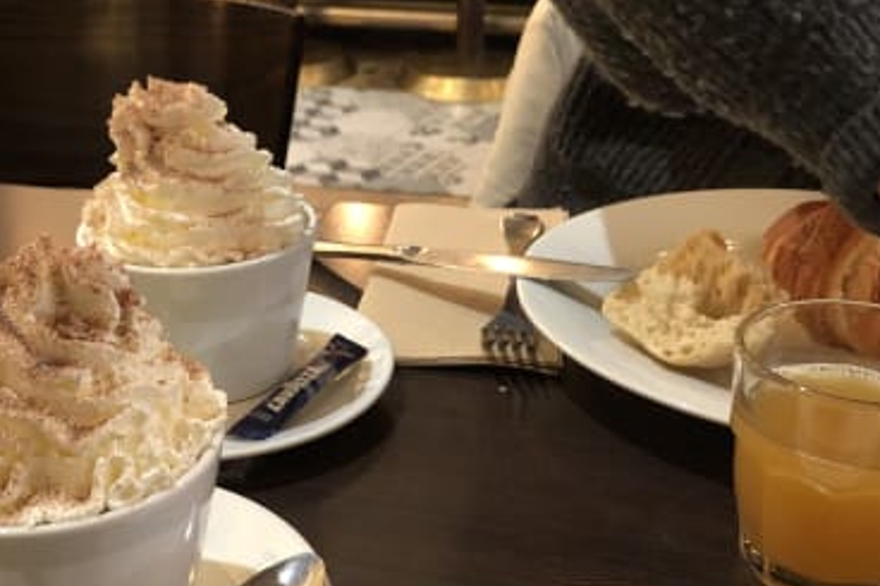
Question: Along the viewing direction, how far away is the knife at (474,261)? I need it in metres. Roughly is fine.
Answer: It's 0.85 m away.

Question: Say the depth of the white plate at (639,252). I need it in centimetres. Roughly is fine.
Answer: Maybe 88 cm.

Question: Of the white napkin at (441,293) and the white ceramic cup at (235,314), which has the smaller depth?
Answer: The white ceramic cup is nearer.

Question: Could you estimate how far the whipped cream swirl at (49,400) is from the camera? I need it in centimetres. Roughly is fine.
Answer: Its depth is about 62 cm.

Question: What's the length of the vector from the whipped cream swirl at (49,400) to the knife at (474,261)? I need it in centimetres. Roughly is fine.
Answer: The distance is about 28 cm.

